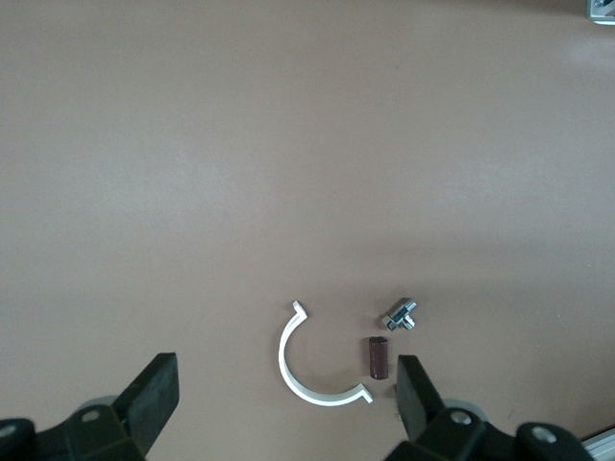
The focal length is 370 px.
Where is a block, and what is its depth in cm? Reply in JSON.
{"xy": [380, 357], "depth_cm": 58.1}
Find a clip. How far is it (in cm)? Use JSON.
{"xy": [297, 386], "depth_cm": 59.3}
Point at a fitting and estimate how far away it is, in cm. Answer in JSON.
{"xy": [400, 315], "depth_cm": 58.6}
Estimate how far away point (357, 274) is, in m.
0.598
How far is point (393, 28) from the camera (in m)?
0.576
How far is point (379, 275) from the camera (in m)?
0.599
